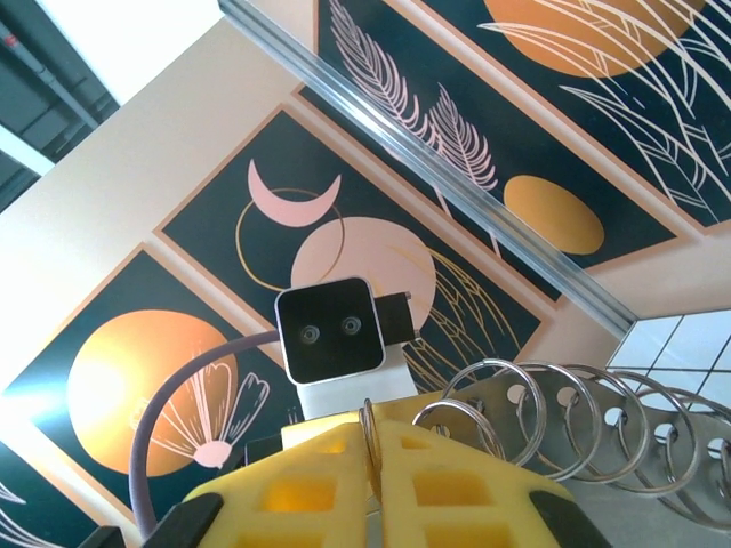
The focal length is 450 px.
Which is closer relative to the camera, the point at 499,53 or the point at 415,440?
the point at 415,440

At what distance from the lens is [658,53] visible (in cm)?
41.7

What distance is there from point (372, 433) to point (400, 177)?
774 mm

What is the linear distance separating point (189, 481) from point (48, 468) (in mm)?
209

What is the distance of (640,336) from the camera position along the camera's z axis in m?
0.713

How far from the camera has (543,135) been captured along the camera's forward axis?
59.7 centimetres

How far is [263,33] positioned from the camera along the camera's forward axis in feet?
2.687

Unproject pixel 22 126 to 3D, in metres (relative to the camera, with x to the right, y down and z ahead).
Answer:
(-1.846, -0.822, 2.405)

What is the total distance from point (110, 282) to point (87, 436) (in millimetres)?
242

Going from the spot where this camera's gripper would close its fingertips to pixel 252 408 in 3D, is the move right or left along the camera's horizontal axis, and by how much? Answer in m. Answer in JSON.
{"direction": "left", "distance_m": 0.183}

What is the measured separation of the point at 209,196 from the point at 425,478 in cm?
78.2

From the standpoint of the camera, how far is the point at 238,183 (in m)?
0.790

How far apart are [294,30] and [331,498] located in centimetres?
87.6

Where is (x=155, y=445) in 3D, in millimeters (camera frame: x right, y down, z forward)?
(-327, 261, 701)

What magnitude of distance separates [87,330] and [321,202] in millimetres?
436

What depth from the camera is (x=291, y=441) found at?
0.121 meters

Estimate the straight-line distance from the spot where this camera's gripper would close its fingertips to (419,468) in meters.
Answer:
0.024

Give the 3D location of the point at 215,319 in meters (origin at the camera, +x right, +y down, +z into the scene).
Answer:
(-0.248, 0.067, 0.746)

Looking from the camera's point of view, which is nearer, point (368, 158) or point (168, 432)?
point (168, 432)

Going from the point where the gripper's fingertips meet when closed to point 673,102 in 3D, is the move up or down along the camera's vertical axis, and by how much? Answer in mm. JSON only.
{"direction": "up", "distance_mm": 209}

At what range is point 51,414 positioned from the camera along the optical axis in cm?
69.0

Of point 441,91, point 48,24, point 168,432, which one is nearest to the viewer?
point 441,91

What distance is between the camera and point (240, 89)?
2.686ft

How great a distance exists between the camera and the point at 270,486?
68 mm

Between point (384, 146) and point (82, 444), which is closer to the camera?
point (82, 444)

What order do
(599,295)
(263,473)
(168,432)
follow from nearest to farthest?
(263,473)
(168,432)
(599,295)

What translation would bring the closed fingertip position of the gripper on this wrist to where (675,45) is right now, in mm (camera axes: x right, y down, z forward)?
(277, -245, 309)
